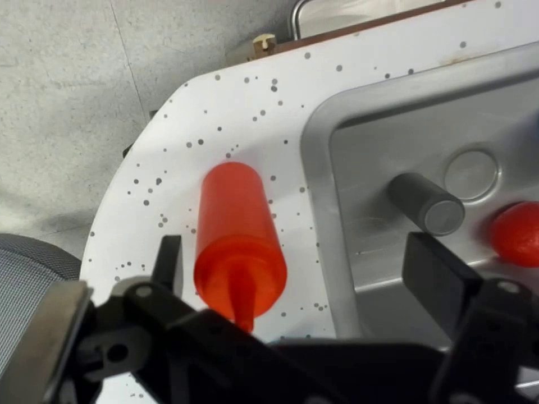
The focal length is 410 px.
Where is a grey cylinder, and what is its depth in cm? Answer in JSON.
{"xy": [424, 201], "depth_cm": 25.1}
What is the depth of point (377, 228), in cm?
30.4
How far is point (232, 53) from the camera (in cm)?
71.7
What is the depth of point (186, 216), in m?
0.229
